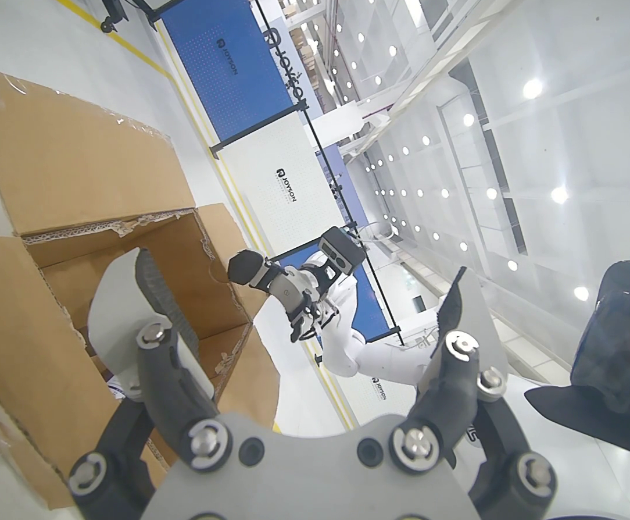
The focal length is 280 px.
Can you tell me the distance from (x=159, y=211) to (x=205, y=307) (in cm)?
20.8

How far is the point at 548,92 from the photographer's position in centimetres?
361.6

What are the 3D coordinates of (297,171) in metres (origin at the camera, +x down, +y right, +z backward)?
(-0.991, -0.199, -3.094)

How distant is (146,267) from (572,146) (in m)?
5.290

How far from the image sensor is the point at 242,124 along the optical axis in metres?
3.010

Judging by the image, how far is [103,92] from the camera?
1620 mm

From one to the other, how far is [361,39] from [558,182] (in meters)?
5.316

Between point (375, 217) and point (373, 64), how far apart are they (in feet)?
11.802

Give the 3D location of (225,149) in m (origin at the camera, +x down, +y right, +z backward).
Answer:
(-1.249, -1.008, -3.093)

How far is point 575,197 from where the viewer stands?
12.538 feet

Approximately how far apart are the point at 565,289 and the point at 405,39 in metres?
5.183

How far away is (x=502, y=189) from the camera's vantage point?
16.191ft

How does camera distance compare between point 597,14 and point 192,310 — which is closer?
point 192,310

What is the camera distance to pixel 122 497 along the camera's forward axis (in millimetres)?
61

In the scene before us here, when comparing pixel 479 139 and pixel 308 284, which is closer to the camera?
pixel 308 284

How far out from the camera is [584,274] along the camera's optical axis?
404.5cm

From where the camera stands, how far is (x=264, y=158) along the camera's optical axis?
3.084 m

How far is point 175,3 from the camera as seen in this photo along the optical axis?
106.02 inches

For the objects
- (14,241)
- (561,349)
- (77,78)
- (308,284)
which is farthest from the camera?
(561,349)

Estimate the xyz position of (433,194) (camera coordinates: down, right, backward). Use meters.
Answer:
(-1.594, 2.885, -6.704)

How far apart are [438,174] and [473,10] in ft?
10.255

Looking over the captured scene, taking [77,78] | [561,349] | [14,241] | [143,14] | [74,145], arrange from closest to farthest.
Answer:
[14,241] → [74,145] → [77,78] → [143,14] → [561,349]

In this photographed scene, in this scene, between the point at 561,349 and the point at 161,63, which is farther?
the point at 561,349
